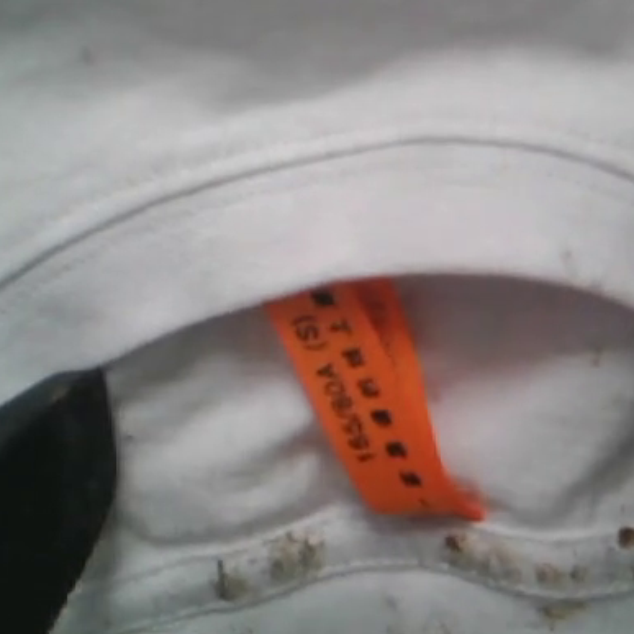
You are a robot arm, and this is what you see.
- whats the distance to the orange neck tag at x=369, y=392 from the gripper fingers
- ~1.1 cm
